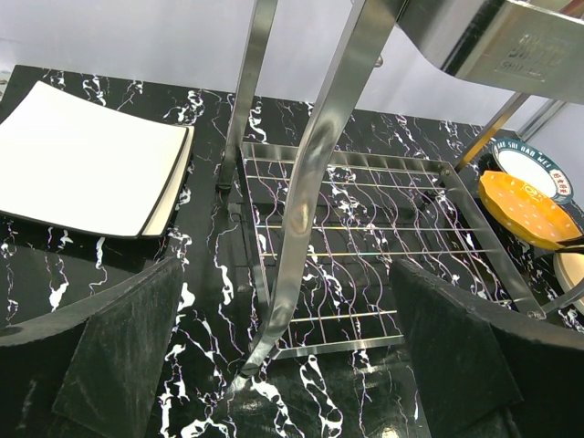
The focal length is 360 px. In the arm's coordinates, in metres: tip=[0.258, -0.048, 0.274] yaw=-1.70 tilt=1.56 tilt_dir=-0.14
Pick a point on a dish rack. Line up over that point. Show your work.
Dish rack: at (329, 214)
Spot straight below the gripper: (214, 408)
Gap right in the image ~ 0.138 m
Gap up in the image ~ 0.282 m
Image right, in the arm's axes = (cos(yaw), sin(yaw)) = (cos(-1.70), sin(-1.70)) = (-0.129, -0.992)
Image up, in the arm's axes = (-sin(yaw), cos(yaw)) = (0.992, -0.129)
Move = gap right * image right + gap up * image up = 0.138 * (-0.129, -0.992) + 0.282 * (0.992, -0.129) = (0.262, -0.173) m
New position = tip + move = (0.258, -0.048) + (0.262, -0.173) = (0.520, -0.221) m
Length of the move = sqrt(0.262**2 + (-0.173)**2) = 0.314 m
Lined up already (within 0.02 m)? 0.314 >= 0.02, so no
